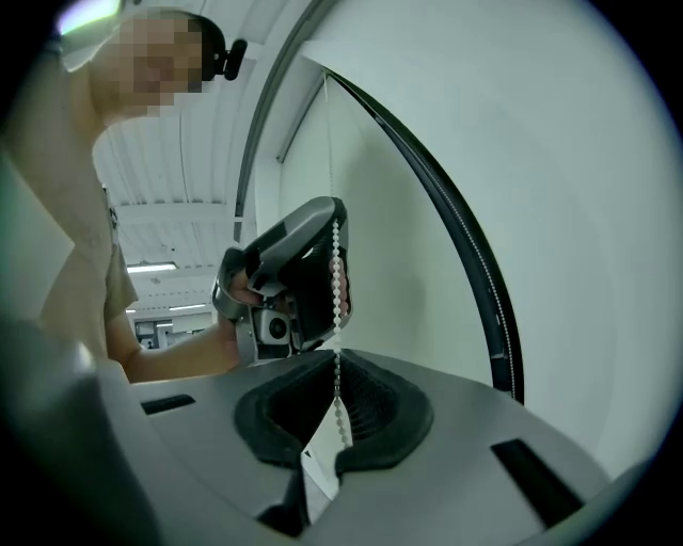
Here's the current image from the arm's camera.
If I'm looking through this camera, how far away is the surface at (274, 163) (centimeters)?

About 109.9 centimeters

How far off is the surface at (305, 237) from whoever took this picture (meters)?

About 0.126 meters

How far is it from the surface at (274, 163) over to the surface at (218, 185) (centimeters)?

About 91.6 centimeters

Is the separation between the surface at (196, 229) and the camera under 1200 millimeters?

No

